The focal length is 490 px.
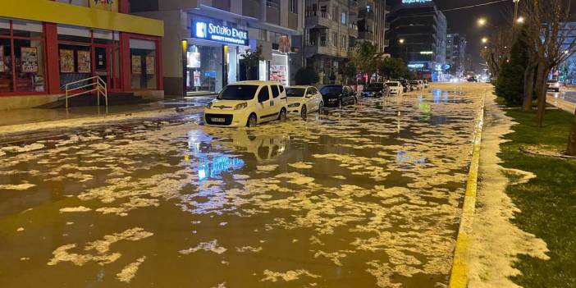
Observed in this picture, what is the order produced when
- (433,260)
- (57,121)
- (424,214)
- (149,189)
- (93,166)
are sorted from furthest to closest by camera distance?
1. (57,121)
2. (93,166)
3. (149,189)
4. (424,214)
5. (433,260)

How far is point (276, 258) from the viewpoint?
18.0 ft

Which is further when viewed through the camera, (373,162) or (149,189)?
(373,162)

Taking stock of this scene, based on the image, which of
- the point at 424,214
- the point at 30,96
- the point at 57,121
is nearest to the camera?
the point at 424,214

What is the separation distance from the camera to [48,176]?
9727 mm

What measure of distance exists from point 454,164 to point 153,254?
8.03m

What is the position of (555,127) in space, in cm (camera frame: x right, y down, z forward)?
(1011, -62, 1866)

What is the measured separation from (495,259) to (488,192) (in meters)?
3.41

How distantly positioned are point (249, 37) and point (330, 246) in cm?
4039

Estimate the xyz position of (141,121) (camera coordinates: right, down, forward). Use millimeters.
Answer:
(-6188, -936, 20891)

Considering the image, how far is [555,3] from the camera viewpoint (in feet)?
66.2

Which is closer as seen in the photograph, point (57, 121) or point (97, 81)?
point (57, 121)

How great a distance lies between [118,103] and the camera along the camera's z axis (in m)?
28.6

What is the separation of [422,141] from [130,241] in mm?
11521

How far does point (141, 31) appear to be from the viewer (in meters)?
31.5

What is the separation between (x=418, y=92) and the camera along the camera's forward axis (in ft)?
217

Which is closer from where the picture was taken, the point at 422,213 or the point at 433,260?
the point at 433,260

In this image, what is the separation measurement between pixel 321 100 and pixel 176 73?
14.6 m

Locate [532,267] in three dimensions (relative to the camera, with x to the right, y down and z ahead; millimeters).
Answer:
(2476, 1257, 5016)

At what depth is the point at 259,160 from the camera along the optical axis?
11688 mm

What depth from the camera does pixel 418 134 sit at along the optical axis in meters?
17.7

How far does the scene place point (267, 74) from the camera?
49.1 metres

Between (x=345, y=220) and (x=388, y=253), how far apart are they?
4.28ft
